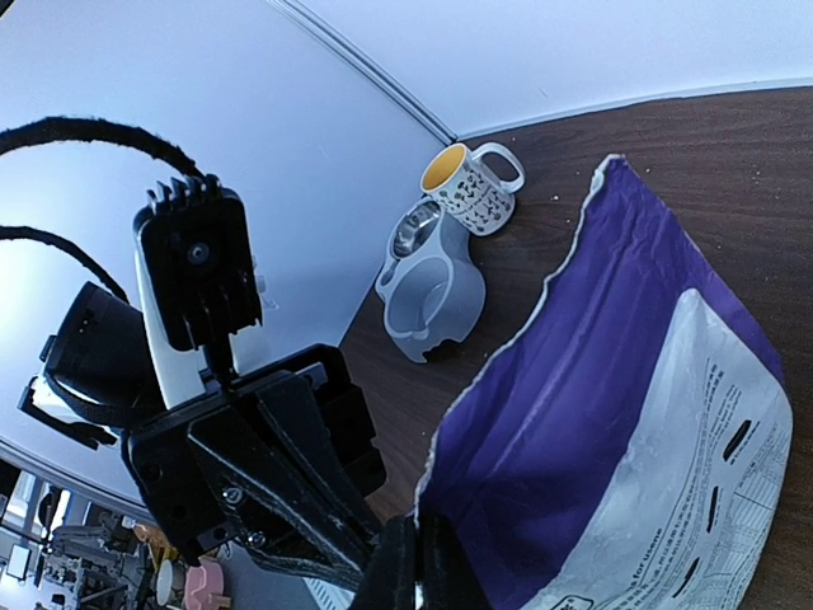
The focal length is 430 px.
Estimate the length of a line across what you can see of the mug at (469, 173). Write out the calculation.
Real size ~ 13.3 cm
Edge pixels: (444, 151), (512, 211)
Size in pixels = sqrt((512 - 444)**2 + (211 - 151)**2) = 91 px
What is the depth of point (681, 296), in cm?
9.2
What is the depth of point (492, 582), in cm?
8.8
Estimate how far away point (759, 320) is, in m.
0.283
